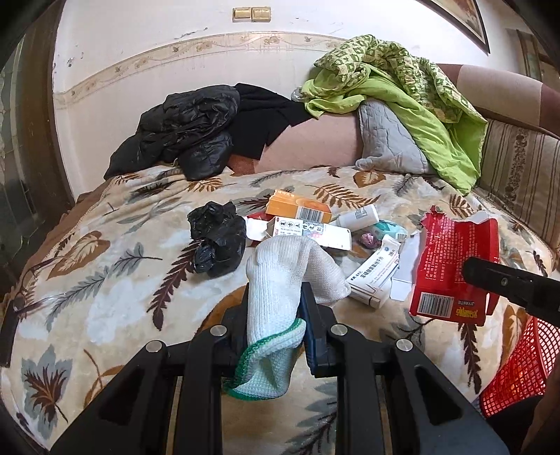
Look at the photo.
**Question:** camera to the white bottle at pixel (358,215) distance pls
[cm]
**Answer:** 30 centimeters.

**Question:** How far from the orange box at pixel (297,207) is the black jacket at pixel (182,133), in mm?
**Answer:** 478 millimeters.

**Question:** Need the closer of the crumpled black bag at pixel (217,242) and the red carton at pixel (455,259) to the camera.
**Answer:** The red carton.

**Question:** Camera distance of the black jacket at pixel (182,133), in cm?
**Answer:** 56 centimeters.

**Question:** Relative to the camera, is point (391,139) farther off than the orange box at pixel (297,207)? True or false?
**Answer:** True.

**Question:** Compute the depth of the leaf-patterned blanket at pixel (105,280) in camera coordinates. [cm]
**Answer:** 23 centimeters.

